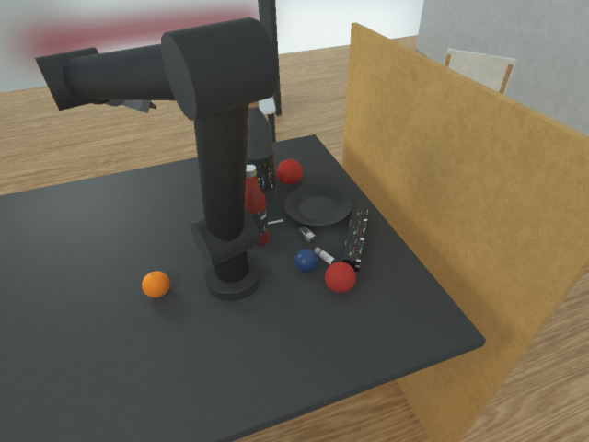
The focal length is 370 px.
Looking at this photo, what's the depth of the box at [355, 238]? About 95.2 centimeters
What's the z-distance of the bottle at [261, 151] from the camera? About 102.9 centimeters
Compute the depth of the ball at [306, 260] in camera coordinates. About 88.8 centimeters
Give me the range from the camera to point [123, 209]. About 113.9 centimeters
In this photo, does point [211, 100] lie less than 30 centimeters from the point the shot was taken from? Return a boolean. False
